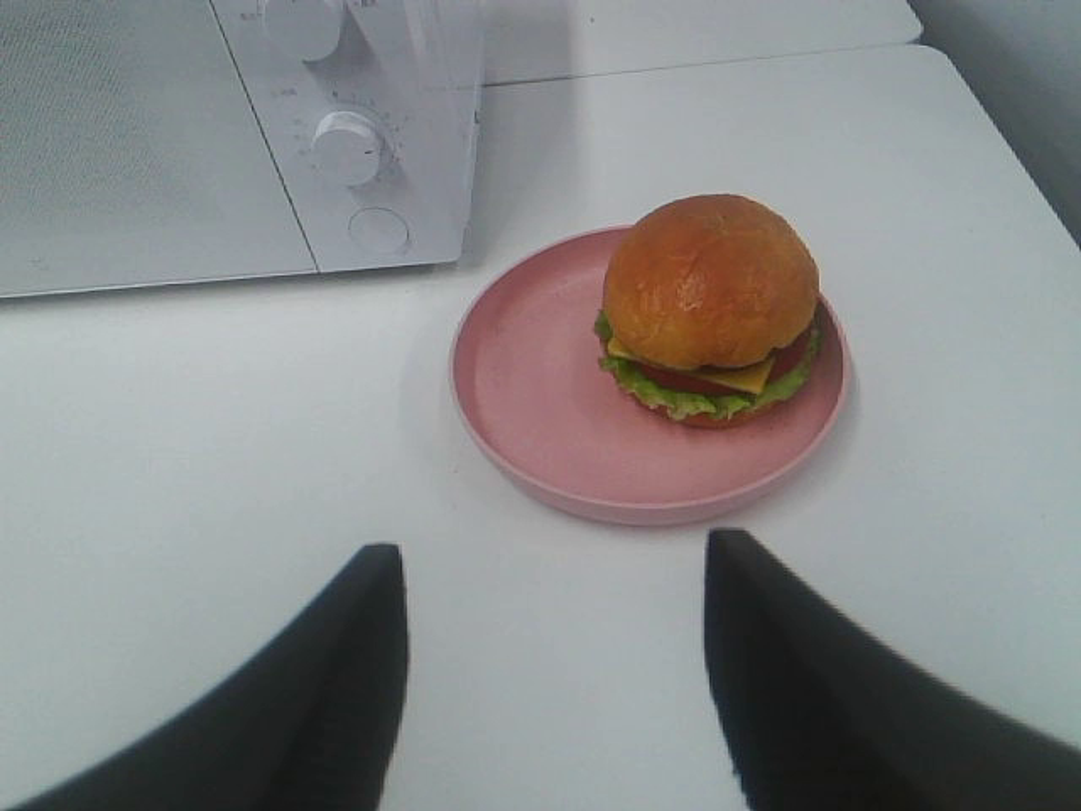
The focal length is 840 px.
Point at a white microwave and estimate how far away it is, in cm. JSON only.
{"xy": [190, 139], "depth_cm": 46.8}
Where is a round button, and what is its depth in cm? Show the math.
Location: (377, 228)
Edges: (348, 231), (407, 231)
Span in pixels = 407 − 348 = 59 px
Real span ≈ 3.6 cm
Depth = focal length × real span ÷ span in pixels = 840 × 3.6 ÷ 59 = 51.3 cm
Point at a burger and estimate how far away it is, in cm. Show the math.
Location: (706, 330)
Edges: (707, 195), (707, 426)
Span in pixels = 426 − 195 = 231 px
Real span ≈ 11.3 cm
Depth = focal length × real span ÷ span in pixels = 840 × 11.3 ÷ 231 = 41.1 cm
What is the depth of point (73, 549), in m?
0.437
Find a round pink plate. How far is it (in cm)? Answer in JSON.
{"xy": [546, 414], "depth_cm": 45.6}
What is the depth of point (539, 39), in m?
0.757
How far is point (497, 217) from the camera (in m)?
0.589
